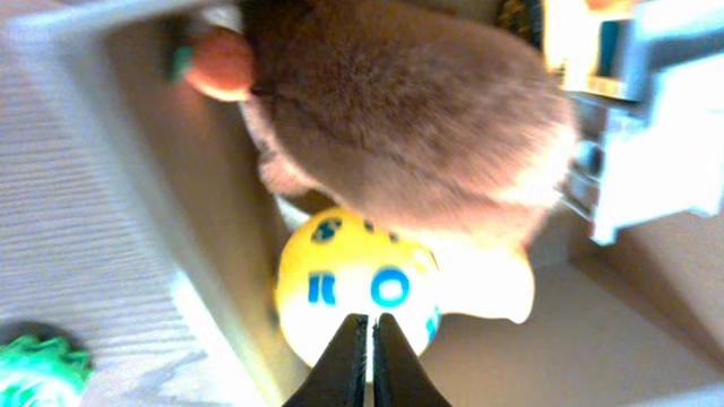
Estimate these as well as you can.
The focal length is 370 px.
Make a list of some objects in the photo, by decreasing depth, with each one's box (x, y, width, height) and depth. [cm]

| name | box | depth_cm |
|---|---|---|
| green spiky ball | [0, 335, 92, 72] | 19.7 |
| yellow ball | [275, 208, 166, 158] | 11.4 |

